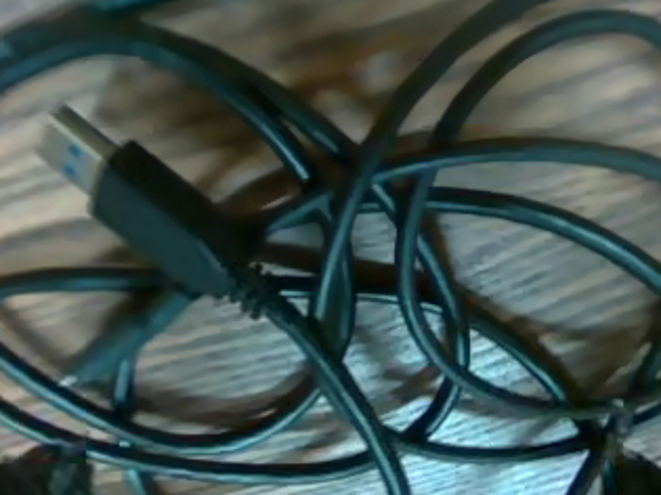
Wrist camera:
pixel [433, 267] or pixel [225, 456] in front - pixel [433, 267]
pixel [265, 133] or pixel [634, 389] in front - pixel [265, 133]
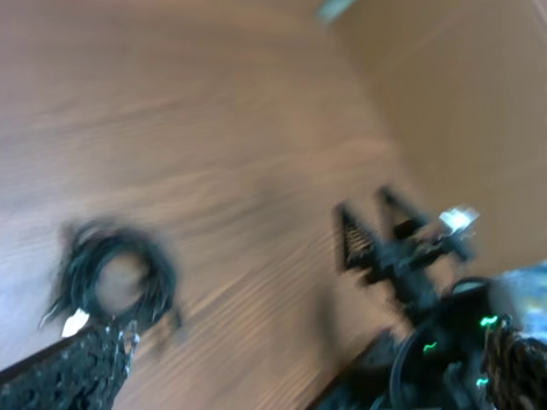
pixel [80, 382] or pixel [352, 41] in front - pixel [80, 382]
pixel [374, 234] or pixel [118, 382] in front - pixel [118, 382]
